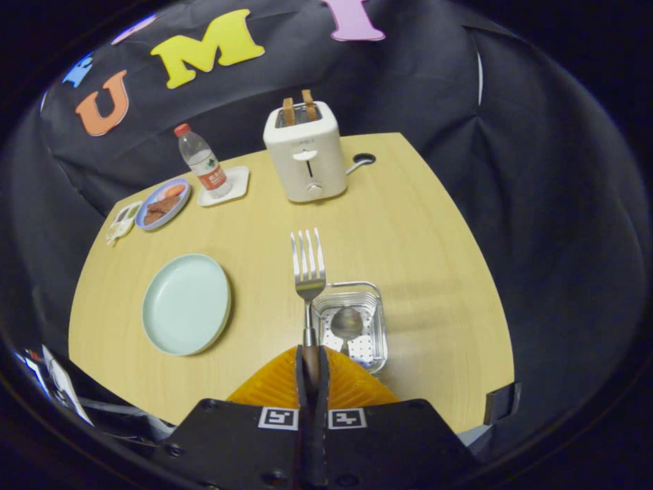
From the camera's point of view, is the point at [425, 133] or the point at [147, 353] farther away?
point at [425, 133]
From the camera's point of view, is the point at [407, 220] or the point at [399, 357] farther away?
point at [407, 220]
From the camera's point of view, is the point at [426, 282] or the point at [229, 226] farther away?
point at [229, 226]
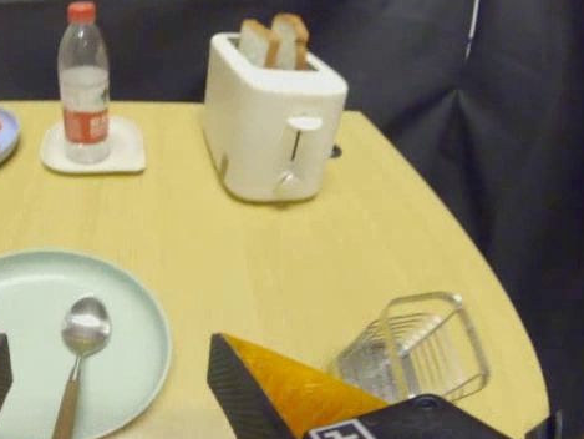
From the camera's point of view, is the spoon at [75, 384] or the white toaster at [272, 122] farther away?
white toaster
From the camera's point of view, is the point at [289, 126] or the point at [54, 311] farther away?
point at [289, 126]
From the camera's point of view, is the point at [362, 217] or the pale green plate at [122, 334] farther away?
point at [362, 217]
